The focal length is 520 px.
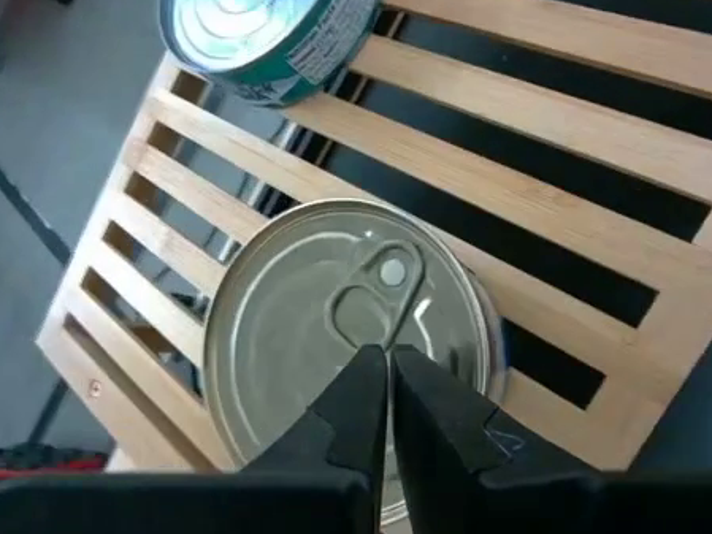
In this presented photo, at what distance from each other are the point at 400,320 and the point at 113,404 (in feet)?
0.537

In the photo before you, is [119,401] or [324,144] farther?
[119,401]

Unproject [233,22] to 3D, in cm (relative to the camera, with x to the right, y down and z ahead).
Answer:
(-4.5, -8.9, 18.6)

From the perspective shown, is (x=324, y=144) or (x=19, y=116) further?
(x=19, y=116)

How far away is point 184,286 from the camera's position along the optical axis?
225 millimetres

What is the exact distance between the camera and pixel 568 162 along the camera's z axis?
16.4cm

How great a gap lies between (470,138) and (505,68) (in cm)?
2.7

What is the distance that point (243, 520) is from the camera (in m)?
0.035

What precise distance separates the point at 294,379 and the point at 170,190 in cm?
13.0

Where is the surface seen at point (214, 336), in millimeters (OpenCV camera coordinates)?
(-42, 21, 153)

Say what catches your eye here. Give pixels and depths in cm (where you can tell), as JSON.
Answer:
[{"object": "round silver-lidded tin", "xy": [348, 349]}, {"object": "slatted light-wood shelf", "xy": [590, 152], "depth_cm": 15.3}]

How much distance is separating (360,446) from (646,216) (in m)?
0.128

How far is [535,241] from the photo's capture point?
0.536 feet

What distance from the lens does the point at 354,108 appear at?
0.192 meters

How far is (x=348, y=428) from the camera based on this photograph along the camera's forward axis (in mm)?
67

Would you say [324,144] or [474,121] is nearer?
[474,121]

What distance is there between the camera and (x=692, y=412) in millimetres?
271

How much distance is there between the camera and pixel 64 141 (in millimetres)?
1999
